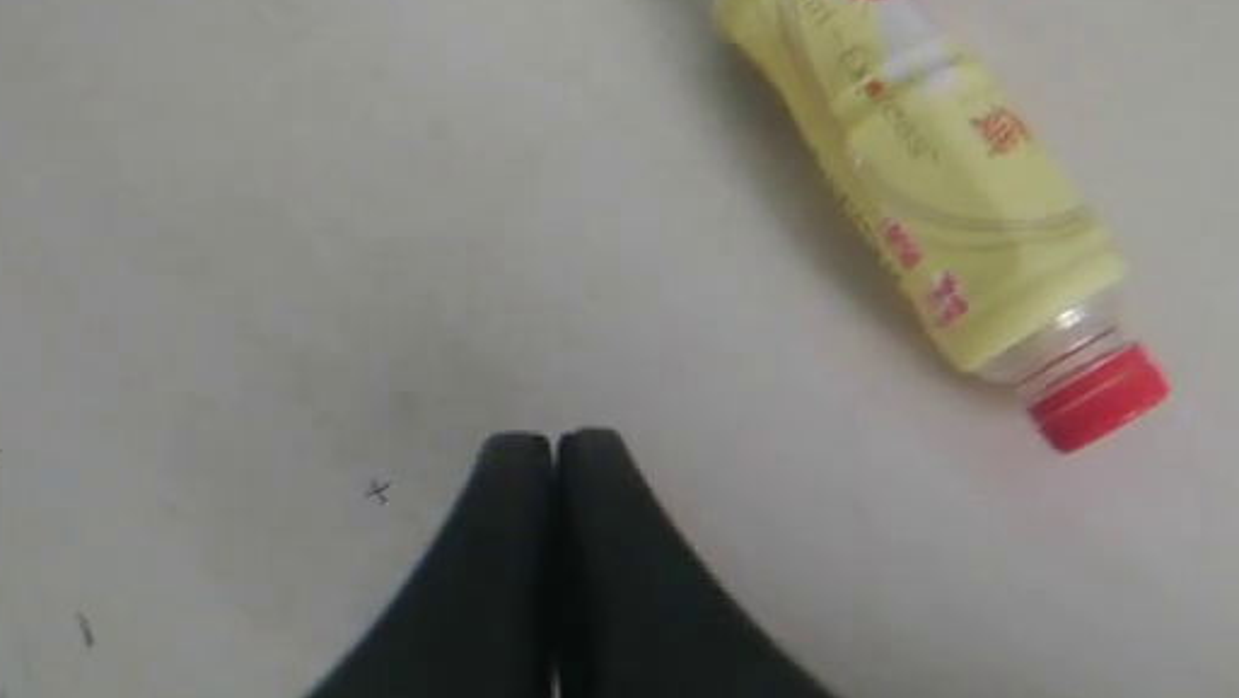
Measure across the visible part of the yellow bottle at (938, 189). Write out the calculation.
Physical size ≈ 6.5 cm
Opposite edges: (865, 238), (1029, 128)
Size in pixels = √((1029 − 865)² + (238 − 128)²) = 197 px
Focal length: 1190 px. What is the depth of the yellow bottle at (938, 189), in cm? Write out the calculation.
Distance = focal length × physical size / size in pixels = 1190 × 6.5 / 197 = 39.3 cm
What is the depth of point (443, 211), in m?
0.46
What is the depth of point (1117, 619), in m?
0.40
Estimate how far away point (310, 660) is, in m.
0.40
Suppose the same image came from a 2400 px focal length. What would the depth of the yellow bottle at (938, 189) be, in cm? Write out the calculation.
Distance = focal length × physical size / size in pixels = 2400 × 6.5 / 197 = 79.2 cm
